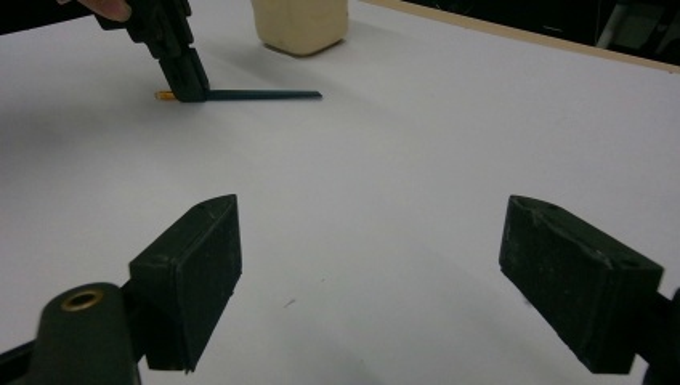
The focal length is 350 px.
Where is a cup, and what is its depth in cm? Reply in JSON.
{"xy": [302, 26], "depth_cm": 33.5}
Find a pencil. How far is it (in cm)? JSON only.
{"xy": [262, 95], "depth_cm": 30.0}
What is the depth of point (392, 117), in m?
0.276
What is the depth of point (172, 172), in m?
0.233
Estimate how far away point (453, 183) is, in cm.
21.9
